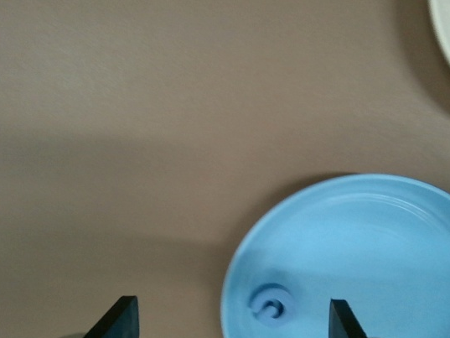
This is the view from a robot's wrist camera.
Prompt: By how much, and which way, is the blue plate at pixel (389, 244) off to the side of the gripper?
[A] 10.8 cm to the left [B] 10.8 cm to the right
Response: B

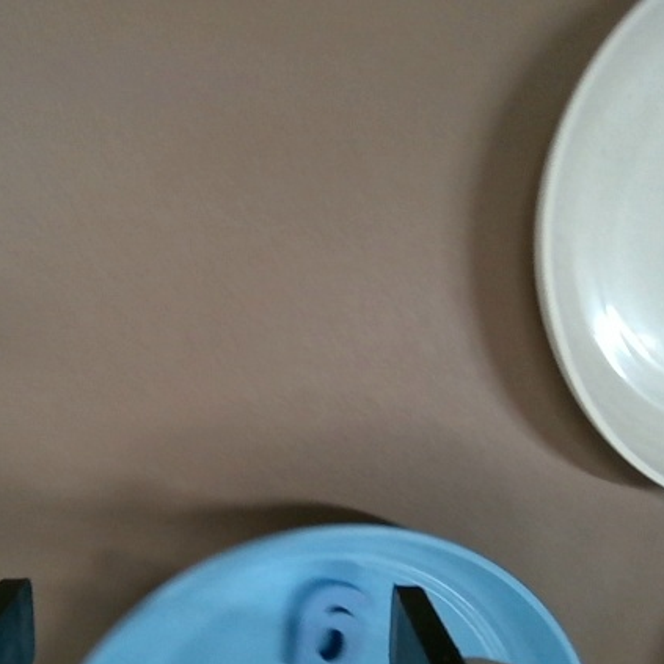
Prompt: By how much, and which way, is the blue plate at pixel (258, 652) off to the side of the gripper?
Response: 1.3 cm to the right

